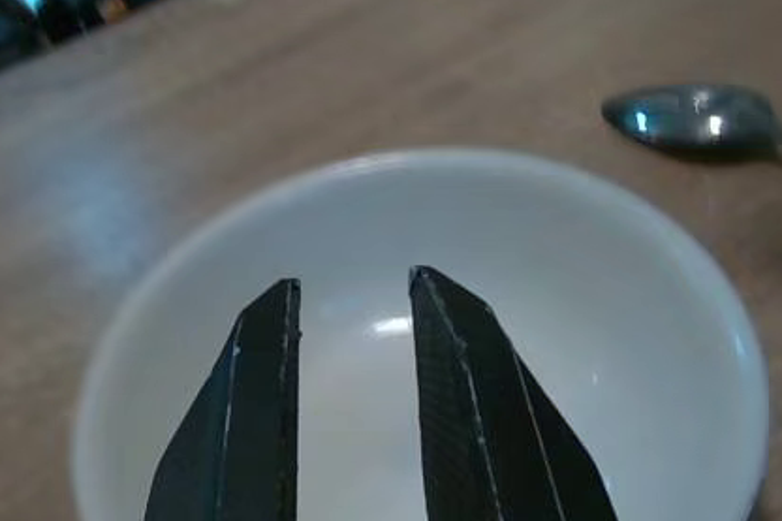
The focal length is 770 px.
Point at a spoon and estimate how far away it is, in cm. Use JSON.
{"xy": [711, 121], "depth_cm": 27.4}
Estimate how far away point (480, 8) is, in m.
0.420
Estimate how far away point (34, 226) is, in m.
0.358
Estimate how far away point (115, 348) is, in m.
0.210
